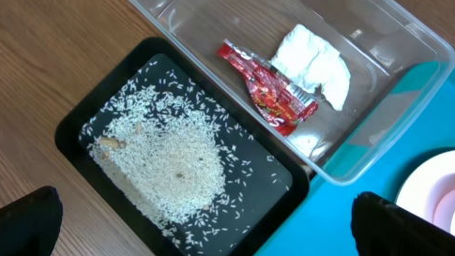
Ignoring the half of the frame that the part of the black tray at <154, 47> is missing from, which half remains to look at, right or left?
left
For the quickest grab of the white napkin at <308, 59>, should the gripper parked at the right or left edge of the picture be used?
right
Cutting the print down the middle and keeping only the left piece, would you still have most of the white napkin at <308, 59>?
no
